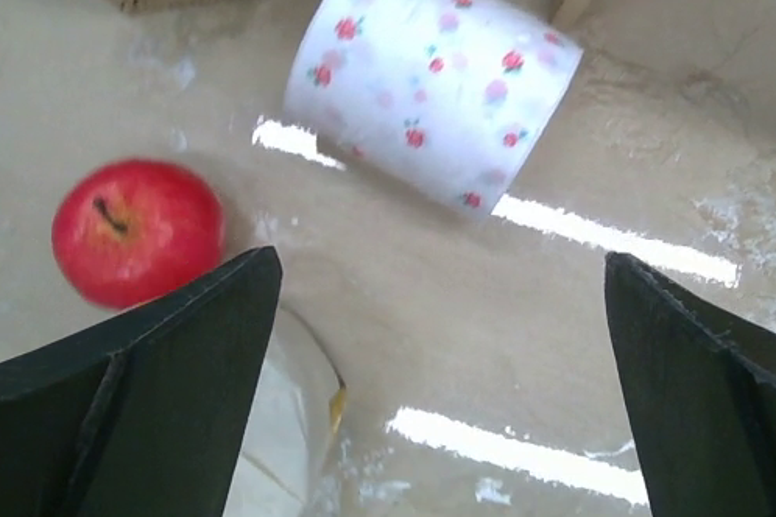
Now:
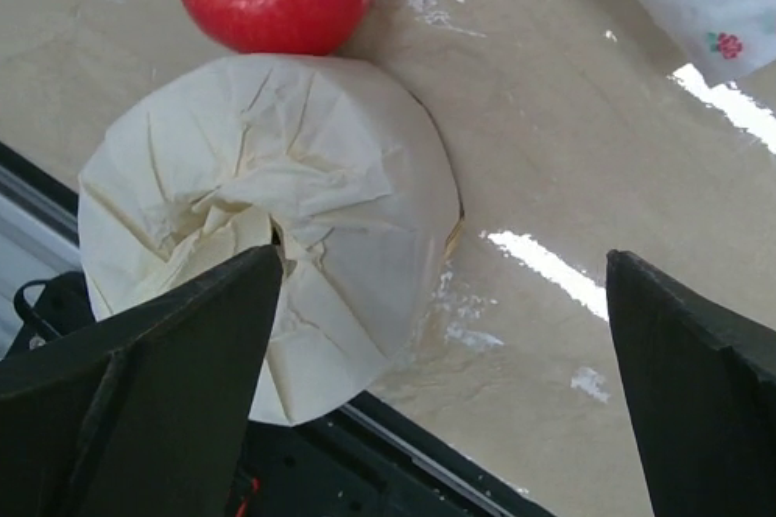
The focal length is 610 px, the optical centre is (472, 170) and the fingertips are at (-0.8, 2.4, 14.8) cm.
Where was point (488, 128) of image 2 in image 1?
[343, 309]
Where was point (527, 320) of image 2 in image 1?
[423, 455]
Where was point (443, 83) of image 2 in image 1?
[299, 287]
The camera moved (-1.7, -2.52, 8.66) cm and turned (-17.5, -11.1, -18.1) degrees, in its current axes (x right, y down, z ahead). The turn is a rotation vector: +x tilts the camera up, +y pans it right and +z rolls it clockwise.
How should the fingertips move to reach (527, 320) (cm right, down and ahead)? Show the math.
Match in image 1: (423, 455)
Lens distortion: small
Corrected for the turn = (423, 455) rotated by (17.5, 11.1, 18.1) degrees = (489, 244)
Disparity in y = 244 - 320 = -76 px
Pixels from centre = 244 - 170 = 74 px
Depth = (focal length × move down - pixels from centre × move ahead) / disparity = (610 × (-2.52) - 74 × 8.66) / (-76) = (-1537.2 - 640.84) / (-76) = -2178.04 / (-76) = 28.7 cm
Right of the camera = (x - centre x) × depth / focal length = (527 - 472) × 28.7 / 610 = 2.6 cm
Down from the camera = (y - centre y) × depth / focal length = (320 - 170) × 28.7 / 610 = 7.1 cm
Offset = (right, down, depth) - fingertips = (2.6, 7.1, 28.7) - (-0.8, 2.4, 14.8) = (3.4, 4.7, 13.9) cm
Between the fingers? no
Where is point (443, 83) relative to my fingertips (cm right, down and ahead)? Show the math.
Match in image 1: (299, 287)
Lens distortion: small
Corrected for the turn = (299, 287) rotated by (17.5, 11.1, 18.1) degrees = (423, 61)
Disparity in y = 61 - 83 = -22 px
Pixels from centre = 61 - 170 = -109 px
Depth = (focal length × move down - pixels from centre × move ahead) / disparity = (610 × (-2.52) - (-109) × 8.66) / (-22) = (-1537.2 - (-943.94)) / (-22) = -593.26 / (-22) = 27.0 cm
Right of the camera = (x - centre x) × depth / focal length = (443 - 472) × 27.0 / 610 = -1.3 cm
Down from the camera = (y - centre y) × depth / focal length = (83 - 170) × 27.0 / 610 = -3.9 cm
Offset = (right, down, depth) - fingertips = (-1.3, -3.9, 27.0) - (-0.8, 2.4, 14.8) = (-0.5, -6.3, 12.2) cm
Between the fingers? no
